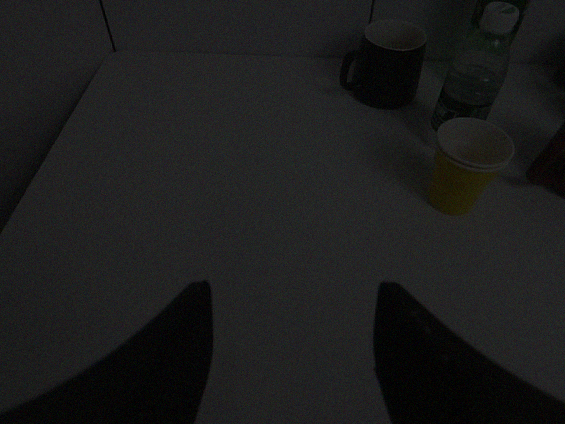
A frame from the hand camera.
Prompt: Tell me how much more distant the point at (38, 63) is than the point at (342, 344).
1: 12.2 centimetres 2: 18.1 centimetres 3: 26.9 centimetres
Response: 2: 18.1 centimetres

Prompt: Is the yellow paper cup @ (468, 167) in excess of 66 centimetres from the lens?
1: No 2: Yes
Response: 1: No

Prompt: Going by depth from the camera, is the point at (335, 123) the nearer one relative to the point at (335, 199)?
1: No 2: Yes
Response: 1: No

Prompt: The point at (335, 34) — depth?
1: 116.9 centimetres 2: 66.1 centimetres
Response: 2: 66.1 centimetres

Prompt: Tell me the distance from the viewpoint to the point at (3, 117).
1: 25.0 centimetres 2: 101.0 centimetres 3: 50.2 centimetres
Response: 3: 50.2 centimetres

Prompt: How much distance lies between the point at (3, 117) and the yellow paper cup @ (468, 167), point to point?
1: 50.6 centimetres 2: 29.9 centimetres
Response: 1: 50.6 centimetres

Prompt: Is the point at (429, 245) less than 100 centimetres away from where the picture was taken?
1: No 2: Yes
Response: 2: Yes

